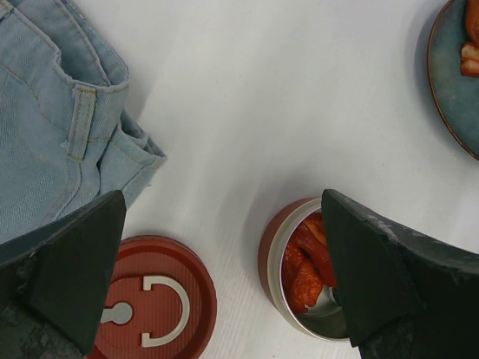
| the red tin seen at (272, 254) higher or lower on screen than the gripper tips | lower |
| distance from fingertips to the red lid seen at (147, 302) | 16.3 cm |
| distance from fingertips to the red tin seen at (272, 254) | 14.1 cm |
